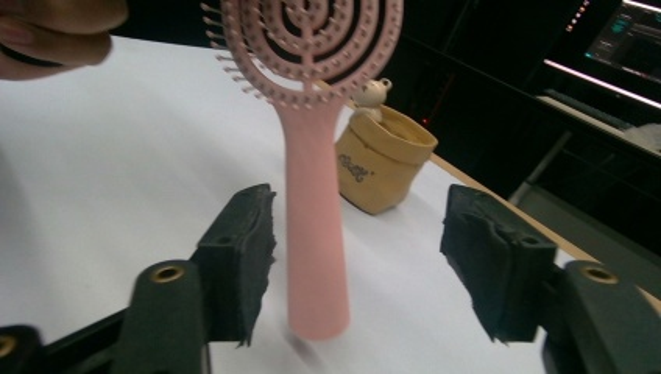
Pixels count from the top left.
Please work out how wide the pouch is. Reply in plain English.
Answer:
Something like 0.072 meters.
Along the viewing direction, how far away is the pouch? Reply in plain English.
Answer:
Depth: 0.277 meters.
